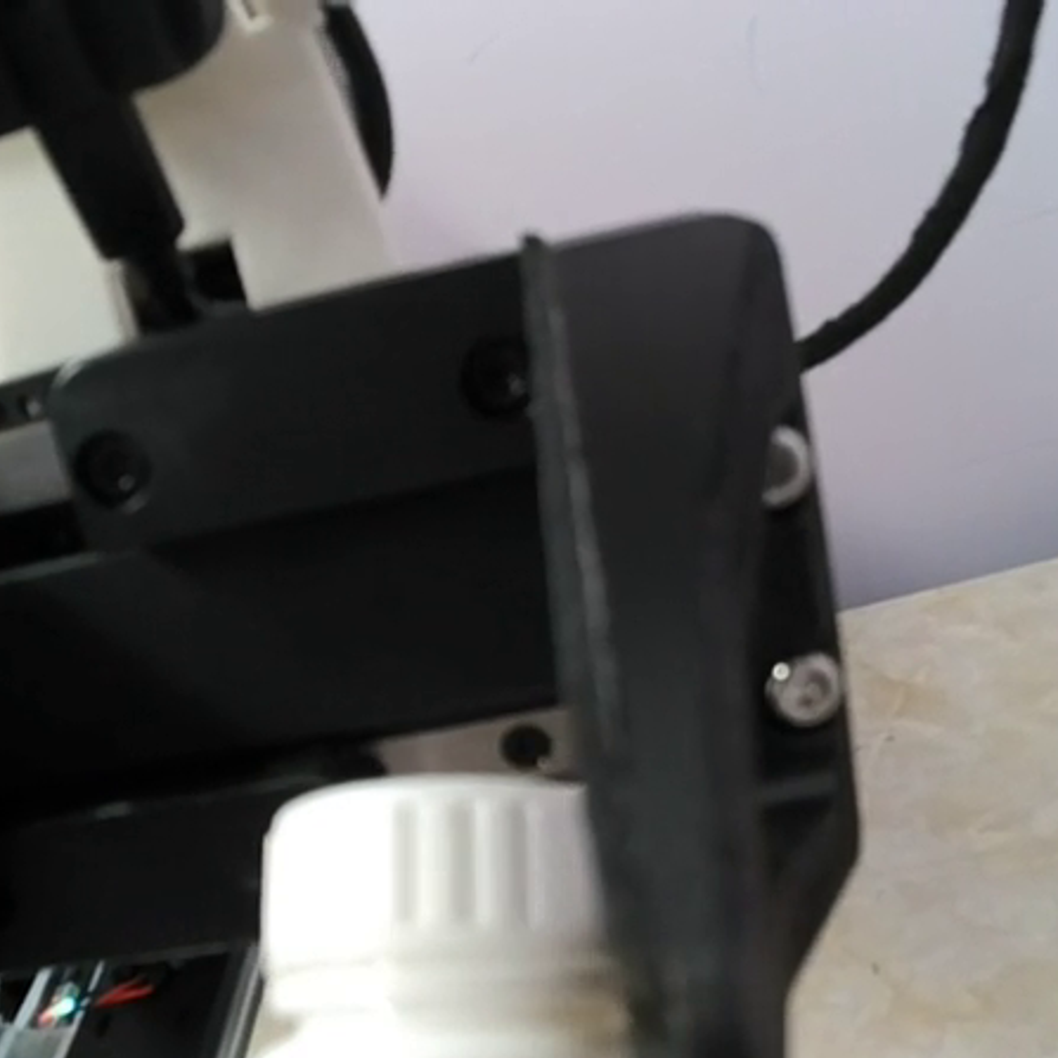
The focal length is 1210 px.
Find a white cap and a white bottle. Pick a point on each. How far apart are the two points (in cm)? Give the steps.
White cap: pixel (398, 874), depth ~ 8.2 cm
White bottle: pixel (441, 981), depth ~ 7.9 cm
Gap in the image plane ~ 0.7 cm
Depth gap = 8.2 - 7.9 = 0.3 cm
Total distance = sqrt(gap in the image plane**2 + depth gap**2) = sqrt(0.7**2 + 0.3**2) = 0.8 cm
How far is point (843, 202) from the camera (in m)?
0.591
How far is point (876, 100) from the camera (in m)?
0.567
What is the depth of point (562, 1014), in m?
0.079
